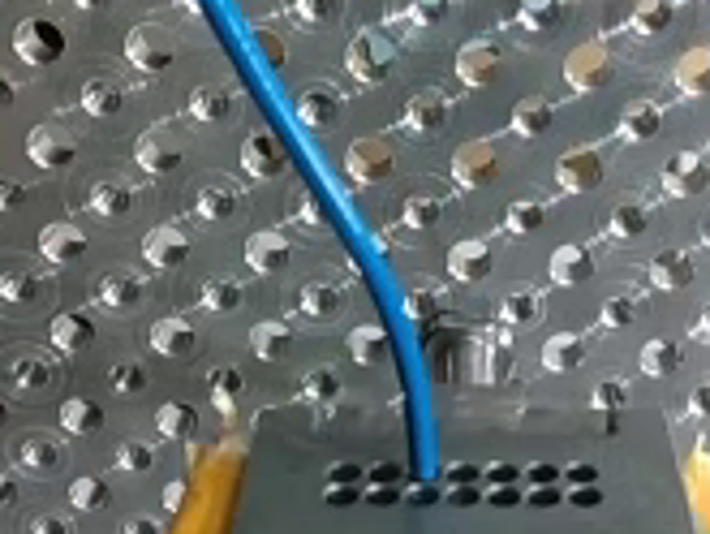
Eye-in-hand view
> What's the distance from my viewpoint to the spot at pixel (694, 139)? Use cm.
Maybe 24.1 cm.
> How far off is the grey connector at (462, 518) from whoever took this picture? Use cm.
It's 12.3 cm away.
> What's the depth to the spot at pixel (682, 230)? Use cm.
24.9 cm from the camera.
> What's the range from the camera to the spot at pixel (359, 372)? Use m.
0.268 m, roughly.
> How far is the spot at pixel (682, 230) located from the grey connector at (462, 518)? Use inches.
The distance is about 5.5 in.
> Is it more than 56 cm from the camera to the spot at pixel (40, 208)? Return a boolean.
false
